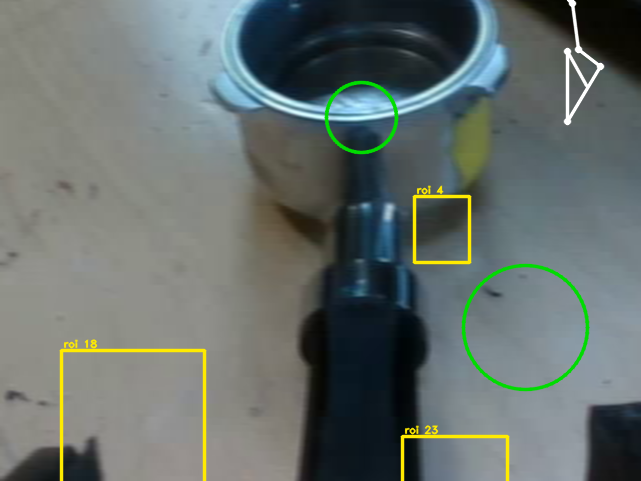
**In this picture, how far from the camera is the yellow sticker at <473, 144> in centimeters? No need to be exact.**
22 cm.

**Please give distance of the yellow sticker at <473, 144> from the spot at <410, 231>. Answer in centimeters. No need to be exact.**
3 cm.

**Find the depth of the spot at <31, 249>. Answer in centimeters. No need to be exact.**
23 cm.

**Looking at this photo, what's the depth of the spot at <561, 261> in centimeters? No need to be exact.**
23 cm.

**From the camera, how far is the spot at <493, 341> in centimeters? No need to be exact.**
22 cm.

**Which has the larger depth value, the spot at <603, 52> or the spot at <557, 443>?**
The spot at <603, 52>.

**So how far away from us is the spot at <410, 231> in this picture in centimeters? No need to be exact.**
24 cm.

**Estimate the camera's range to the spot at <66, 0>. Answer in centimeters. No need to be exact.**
29 cm.

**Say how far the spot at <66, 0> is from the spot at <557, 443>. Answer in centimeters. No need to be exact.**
18 cm.

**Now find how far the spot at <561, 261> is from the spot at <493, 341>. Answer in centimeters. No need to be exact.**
3 cm.

